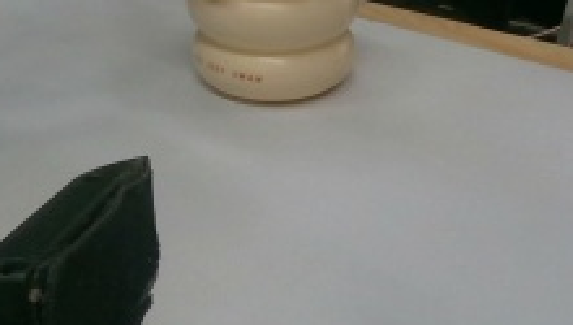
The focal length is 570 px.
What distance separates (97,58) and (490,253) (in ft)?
0.951

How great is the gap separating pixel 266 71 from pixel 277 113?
25 millimetres

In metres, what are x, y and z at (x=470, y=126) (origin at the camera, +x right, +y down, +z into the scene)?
(0.106, -0.021, 0.319)

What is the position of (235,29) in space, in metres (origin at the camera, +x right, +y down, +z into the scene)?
(-0.027, -0.073, 0.312)

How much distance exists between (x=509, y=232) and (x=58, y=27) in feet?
1.189

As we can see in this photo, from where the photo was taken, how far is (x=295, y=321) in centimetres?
20.6

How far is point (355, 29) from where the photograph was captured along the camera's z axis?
0.439 metres

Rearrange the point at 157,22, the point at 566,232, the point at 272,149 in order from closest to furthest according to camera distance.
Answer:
1. the point at 566,232
2. the point at 272,149
3. the point at 157,22

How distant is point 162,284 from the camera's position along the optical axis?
0.222 metres

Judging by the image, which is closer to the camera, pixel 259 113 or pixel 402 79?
pixel 259 113

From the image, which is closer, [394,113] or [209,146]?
[209,146]

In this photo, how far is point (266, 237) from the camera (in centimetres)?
24.3

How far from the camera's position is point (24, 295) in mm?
63

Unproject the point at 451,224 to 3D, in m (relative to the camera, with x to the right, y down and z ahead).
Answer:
(0.074, 0.028, 0.249)

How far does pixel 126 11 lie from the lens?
0.472m

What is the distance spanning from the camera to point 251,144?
0.305 m

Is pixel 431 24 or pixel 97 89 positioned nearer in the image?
pixel 97 89

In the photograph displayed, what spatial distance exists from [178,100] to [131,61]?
0.069m

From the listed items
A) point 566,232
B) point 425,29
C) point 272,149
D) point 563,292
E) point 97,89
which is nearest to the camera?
point 563,292

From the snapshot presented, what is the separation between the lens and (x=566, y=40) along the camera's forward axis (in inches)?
62.59

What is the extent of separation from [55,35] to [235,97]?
0.561ft

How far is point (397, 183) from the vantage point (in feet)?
0.901

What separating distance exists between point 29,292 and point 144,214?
0.090ft
